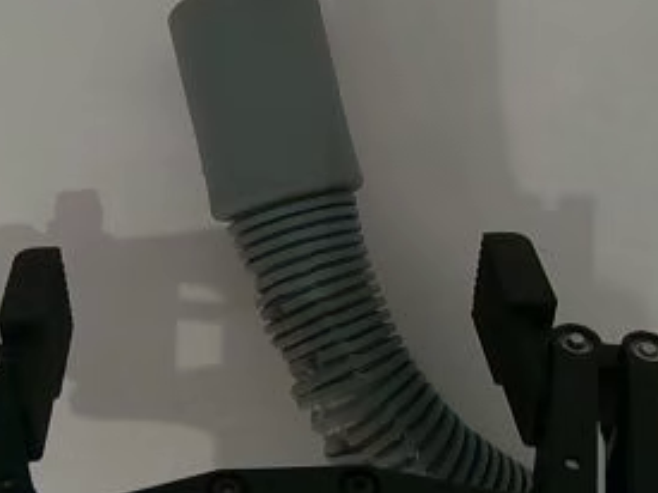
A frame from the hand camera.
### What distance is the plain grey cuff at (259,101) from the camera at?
Approx. 14.4 centimetres

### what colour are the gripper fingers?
the gripper fingers are black.

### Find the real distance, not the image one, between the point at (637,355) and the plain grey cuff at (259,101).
Approx. 7.0 centimetres

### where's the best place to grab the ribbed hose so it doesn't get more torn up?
by the smooth, solid end

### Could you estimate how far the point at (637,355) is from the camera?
Approx. 15.2 centimetres

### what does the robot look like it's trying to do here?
probably pick up a hose

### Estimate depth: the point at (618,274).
Approx. 16.5 centimetres

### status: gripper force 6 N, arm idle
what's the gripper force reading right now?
the gripper force is 6 N.

